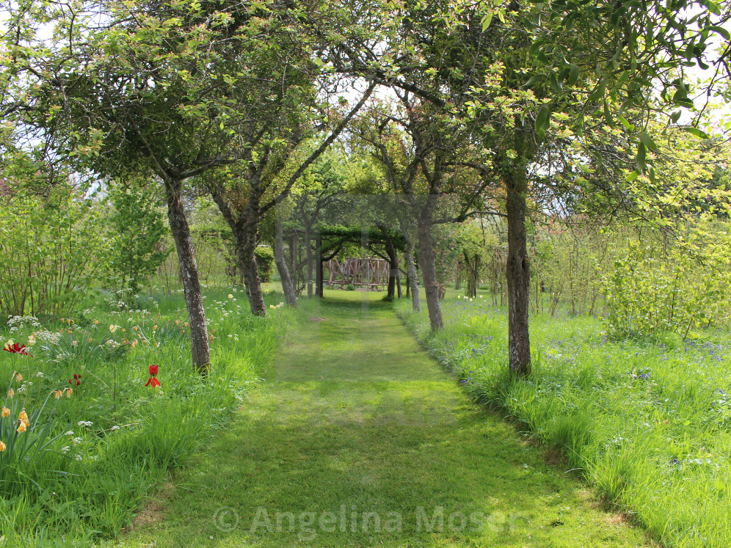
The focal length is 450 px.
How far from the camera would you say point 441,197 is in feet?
29.0

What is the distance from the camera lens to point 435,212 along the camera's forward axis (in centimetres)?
926

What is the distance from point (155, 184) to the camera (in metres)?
5.27

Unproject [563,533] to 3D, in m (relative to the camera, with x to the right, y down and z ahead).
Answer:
(1.25, 1.64, 2.84)

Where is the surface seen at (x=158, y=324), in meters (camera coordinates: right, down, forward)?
(-2.81, 0.69, 6.10)

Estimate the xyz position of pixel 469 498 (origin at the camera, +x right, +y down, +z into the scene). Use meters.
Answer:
(0.76, 1.64, 3.28)

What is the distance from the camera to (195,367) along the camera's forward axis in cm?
501

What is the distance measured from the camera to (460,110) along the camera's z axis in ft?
14.2

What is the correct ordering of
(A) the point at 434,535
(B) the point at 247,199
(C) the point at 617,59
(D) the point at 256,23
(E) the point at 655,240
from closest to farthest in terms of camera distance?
(C) the point at 617,59 → (A) the point at 434,535 → (D) the point at 256,23 → (E) the point at 655,240 → (B) the point at 247,199

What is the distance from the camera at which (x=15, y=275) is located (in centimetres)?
668

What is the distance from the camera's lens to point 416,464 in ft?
12.5

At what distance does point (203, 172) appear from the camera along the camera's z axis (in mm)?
5021

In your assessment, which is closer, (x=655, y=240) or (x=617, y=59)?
(x=617, y=59)

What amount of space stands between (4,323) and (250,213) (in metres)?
4.22

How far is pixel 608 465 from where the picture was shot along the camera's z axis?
3207 millimetres

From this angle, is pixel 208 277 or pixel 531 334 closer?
pixel 531 334

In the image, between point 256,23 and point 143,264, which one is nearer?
point 256,23

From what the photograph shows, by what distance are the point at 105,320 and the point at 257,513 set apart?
463 centimetres

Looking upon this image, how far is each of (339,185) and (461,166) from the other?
23.3 feet

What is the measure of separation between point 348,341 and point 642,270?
5.17 meters

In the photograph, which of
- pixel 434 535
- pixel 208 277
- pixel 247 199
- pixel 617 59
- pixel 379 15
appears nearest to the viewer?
pixel 617 59

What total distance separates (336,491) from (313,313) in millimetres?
8220

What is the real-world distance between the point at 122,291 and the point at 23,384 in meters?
3.56
